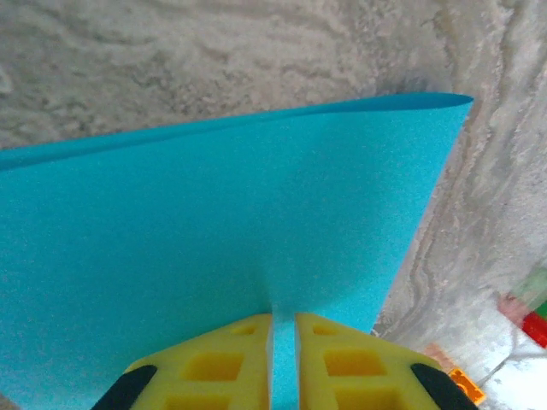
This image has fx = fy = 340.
The spot at (491, 289) has a depth from the camera of 215 millimetres.
The distance between the lens and the paper located at (214, 239) is 64 millimetres.
The paper located at (214, 239) and the spot at (78, 367) are 39 millimetres apart.
From the lens, the spot at (78, 367) is about 67 millimetres away.
